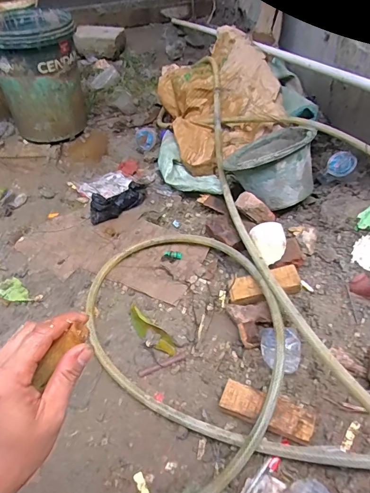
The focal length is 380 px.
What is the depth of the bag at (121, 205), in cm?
113.3
